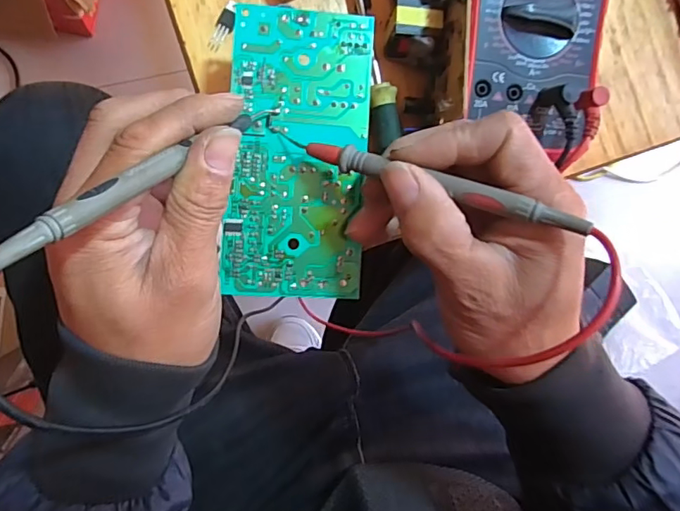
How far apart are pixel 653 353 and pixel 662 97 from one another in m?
0.67

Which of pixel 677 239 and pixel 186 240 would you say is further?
pixel 677 239

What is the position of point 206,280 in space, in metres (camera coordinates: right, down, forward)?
(-0.056, 0.010, 0.212)

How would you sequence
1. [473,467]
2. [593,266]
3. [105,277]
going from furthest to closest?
[593,266] > [473,467] > [105,277]

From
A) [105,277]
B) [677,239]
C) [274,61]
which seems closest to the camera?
[105,277]

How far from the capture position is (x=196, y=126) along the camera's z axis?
205mm

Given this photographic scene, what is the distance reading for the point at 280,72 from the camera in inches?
10.03

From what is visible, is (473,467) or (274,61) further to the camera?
(473,467)

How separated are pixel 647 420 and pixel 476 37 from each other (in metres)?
0.22

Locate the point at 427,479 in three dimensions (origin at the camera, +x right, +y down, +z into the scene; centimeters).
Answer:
(6.2, 16.0, 38.9)

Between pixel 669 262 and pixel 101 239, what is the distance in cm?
107.9

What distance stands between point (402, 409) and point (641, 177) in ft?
2.50

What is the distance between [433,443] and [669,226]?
2.652 feet

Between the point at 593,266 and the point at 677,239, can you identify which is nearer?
the point at 593,266

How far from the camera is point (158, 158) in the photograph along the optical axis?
19.4cm

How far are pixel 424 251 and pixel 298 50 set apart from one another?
126 millimetres

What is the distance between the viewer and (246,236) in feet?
0.85

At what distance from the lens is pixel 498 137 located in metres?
0.21

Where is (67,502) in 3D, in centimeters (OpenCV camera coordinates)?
(-11.7, 10.4, 22.4)

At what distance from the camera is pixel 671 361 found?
101.9 centimetres

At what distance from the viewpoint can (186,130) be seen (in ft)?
0.67

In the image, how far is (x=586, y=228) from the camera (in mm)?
199

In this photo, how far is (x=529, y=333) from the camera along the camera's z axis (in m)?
0.23
